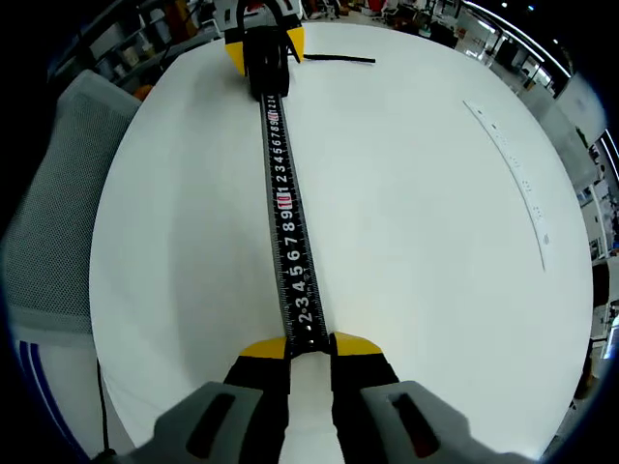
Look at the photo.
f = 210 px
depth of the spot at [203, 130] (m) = 0.183
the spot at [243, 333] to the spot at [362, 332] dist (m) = 0.082
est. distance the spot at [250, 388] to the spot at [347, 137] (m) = 0.198
